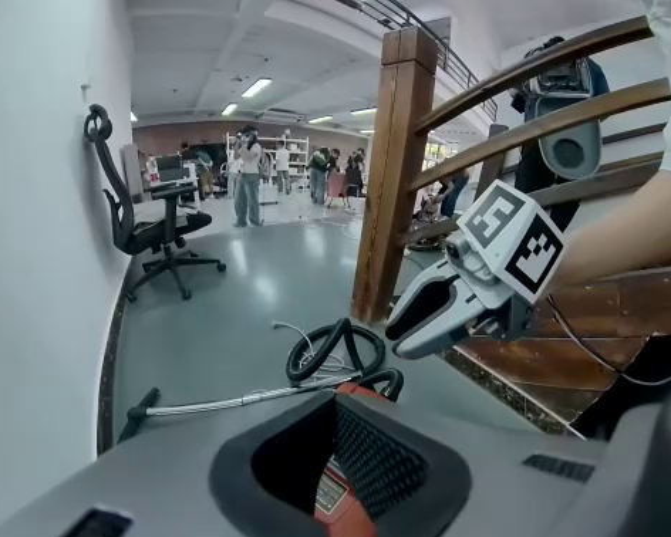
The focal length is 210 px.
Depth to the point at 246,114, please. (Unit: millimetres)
5344 mm
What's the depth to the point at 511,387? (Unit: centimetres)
64.9 cm
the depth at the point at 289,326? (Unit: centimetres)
104.8 cm
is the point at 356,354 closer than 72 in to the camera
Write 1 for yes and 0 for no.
1
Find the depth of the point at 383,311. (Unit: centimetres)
110.2 cm
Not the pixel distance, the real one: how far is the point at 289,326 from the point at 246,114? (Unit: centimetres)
685.0 cm
